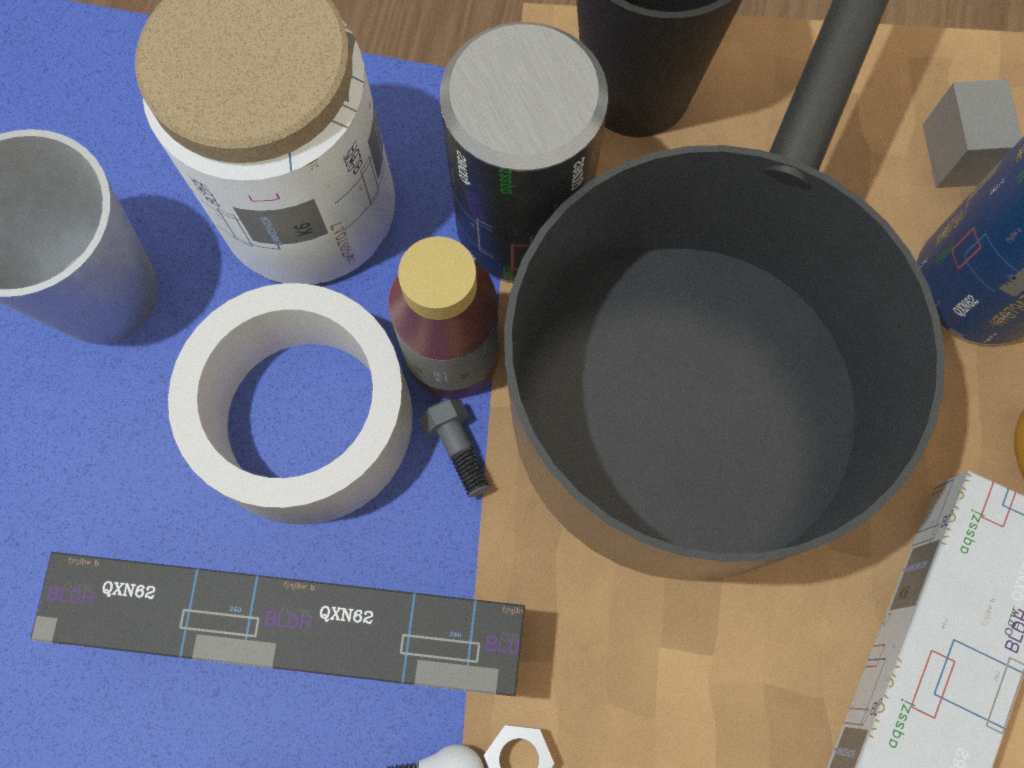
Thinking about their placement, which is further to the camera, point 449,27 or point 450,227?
point 449,27

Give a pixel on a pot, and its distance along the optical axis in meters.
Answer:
(725,345), 0.488 meters

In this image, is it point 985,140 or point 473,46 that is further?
point 985,140

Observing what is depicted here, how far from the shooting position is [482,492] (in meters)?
0.467

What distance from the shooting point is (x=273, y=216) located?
0.424m

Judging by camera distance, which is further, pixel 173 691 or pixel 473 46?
pixel 173 691

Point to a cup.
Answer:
(59, 232)

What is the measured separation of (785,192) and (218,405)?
271mm

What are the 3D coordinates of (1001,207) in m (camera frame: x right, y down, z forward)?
(0.197, -0.071, 0.409)

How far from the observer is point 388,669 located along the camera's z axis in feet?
1.337

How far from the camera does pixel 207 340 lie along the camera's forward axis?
44.4cm

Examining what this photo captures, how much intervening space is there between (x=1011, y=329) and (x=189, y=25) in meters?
0.378

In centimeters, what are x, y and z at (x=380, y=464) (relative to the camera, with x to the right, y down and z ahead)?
(-5.7, 3.5, 44.1)

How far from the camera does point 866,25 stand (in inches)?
16.54

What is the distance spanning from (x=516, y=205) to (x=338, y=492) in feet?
0.463

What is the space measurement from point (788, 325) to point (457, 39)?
0.949 meters

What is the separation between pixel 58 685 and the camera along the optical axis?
17.71 inches

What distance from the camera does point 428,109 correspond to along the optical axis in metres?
0.531

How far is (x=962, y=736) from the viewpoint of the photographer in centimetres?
40.4
